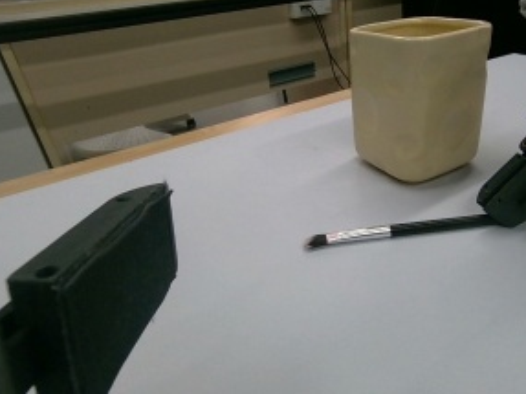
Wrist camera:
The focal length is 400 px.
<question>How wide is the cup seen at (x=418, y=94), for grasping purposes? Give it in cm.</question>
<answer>It's about 9.6 cm across.</answer>
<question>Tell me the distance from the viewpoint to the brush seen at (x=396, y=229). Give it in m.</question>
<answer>0.252 m.</answer>
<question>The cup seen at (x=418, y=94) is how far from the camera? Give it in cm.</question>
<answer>26.5 cm, roughly.</answer>
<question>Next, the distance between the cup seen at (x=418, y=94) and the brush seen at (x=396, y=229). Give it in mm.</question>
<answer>About 91 mm, straight-line.</answer>
